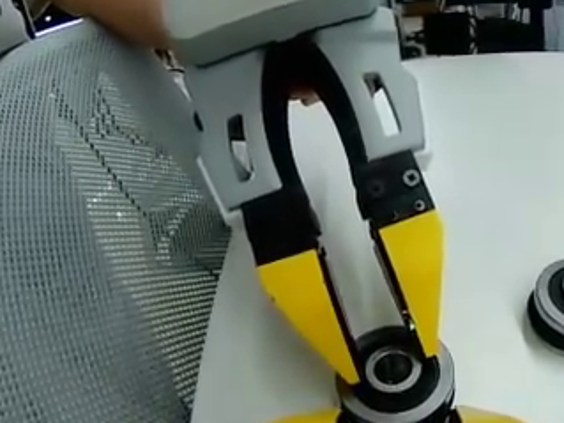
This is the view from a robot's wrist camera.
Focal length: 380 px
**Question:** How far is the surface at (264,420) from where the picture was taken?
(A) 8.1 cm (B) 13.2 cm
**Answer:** (B) 13.2 cm

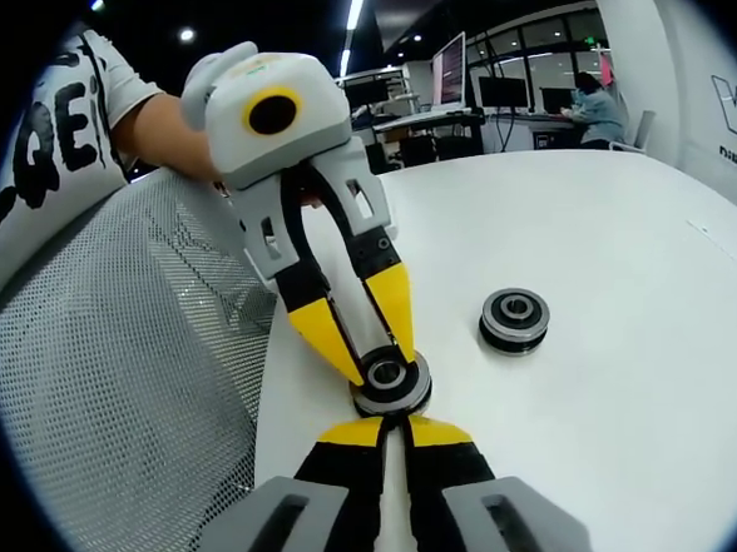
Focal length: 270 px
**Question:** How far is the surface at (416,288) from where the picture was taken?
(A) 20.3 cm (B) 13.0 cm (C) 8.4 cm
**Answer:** (A) 20.3 cm

